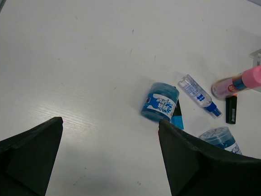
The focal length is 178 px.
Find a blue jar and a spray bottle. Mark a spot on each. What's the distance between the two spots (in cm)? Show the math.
Blue jar: at (160, 102), depth ~ 35.7 cm
Spray bottle: at (199, 95), depth ~ 42.1 cm
Gap across the image ~ 11.0 cm
Depth gap = 42.1 - 35.7 = 6.4 cm
Total distance = sqrt(gap across the image**2 + depth gap**2) = sqrt(11.0**2 + 6.4**2) = 12.7 cm
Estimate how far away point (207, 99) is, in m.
0.422
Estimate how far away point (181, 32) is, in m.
0.479
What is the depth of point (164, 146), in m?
0.128
